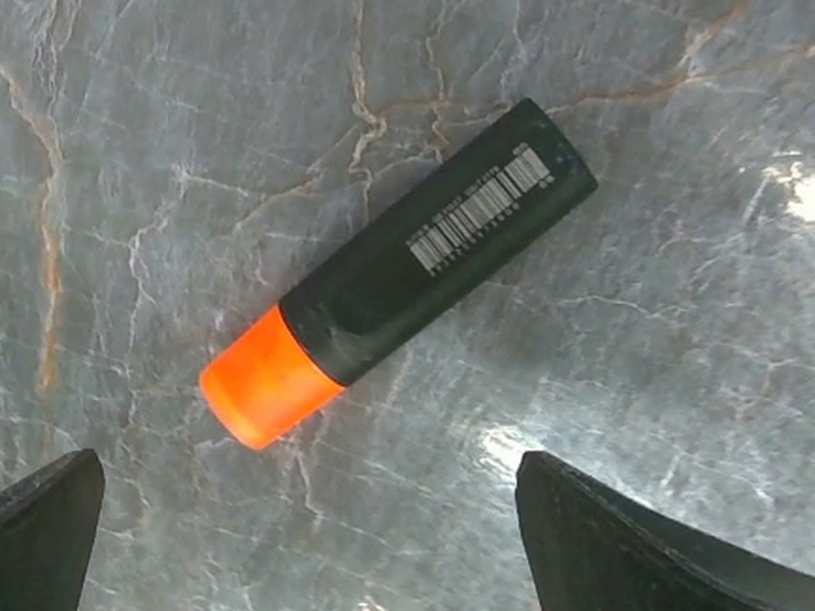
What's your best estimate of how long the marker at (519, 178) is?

Roughly 0.104 m at its longest.

